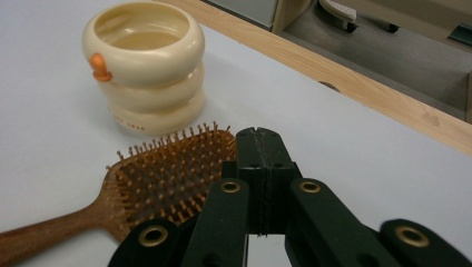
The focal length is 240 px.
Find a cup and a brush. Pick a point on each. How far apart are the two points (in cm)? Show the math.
Cup: at (145, 66), depth ≈ 18.3 cm
Brush: at (168, 174), depth ≈ 18.8 cm
Offset across the image ≈ 8.4 cm
Depth offset = 18.8 − 18.3 = 0.5 cm
Total distance = √(offset across the image² + depth offset²) = √(8.4² + 0.5²) = 8.4 cm
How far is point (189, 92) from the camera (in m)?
0.23
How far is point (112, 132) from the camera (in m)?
0.25
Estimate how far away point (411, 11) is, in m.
1.06
